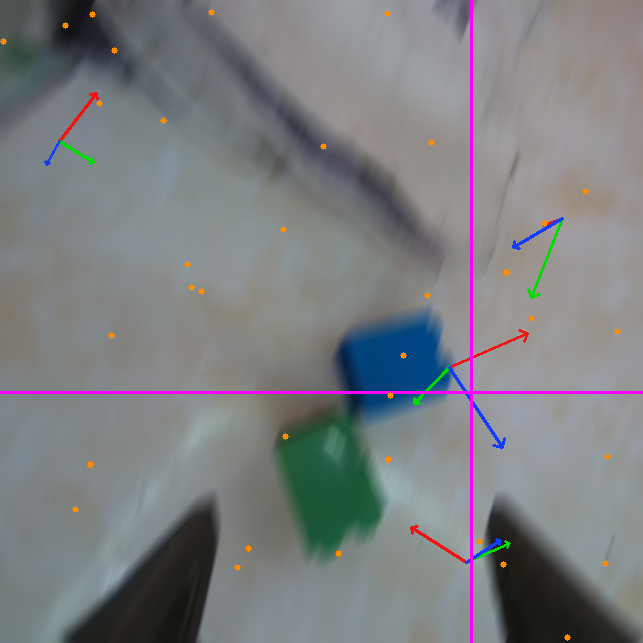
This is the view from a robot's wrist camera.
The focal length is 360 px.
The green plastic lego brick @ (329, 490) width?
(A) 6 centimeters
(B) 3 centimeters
B
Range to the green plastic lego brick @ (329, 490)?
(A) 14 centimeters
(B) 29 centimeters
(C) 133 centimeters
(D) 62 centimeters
A
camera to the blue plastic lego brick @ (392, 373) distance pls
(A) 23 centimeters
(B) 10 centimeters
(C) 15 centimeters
C
